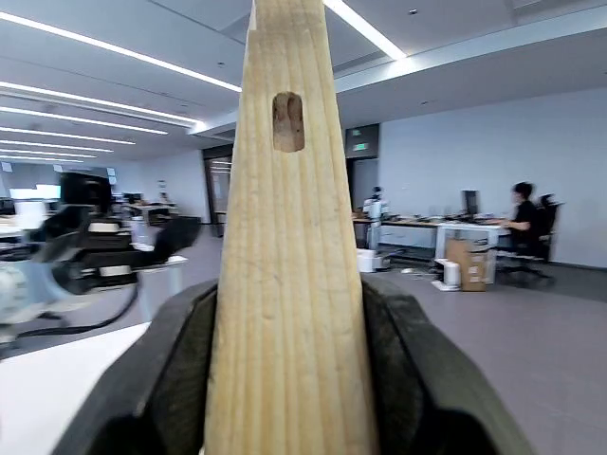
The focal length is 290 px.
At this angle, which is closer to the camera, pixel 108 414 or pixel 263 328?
pixel 108 414

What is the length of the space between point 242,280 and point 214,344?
0.060 ft

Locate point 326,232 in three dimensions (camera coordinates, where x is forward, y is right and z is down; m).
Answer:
(0.085, 0.008, -0.005)

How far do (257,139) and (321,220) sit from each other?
0.03 m

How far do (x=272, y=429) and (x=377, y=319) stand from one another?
36 millimetres

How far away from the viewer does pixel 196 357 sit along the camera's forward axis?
0.229ft

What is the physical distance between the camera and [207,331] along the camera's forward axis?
7.5cm

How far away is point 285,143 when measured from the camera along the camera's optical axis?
3.77 inches

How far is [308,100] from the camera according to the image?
0.10 m

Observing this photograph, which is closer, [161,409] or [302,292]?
[161,409]

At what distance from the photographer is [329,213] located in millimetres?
87

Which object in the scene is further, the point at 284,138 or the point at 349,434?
the point at 284,138

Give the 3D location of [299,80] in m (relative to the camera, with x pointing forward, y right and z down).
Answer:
(0.099, 0.000, -0.059)

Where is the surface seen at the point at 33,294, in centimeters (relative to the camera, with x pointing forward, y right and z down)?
(27.7, -25.6, 4.1)

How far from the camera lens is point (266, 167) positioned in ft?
0.30

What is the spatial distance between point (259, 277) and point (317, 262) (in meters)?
0.02

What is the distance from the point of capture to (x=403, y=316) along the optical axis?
67mm

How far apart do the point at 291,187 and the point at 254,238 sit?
20mm

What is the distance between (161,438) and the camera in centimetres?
5.7

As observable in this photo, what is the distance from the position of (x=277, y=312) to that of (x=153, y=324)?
30 mm

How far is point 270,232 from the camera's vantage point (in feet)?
0.27
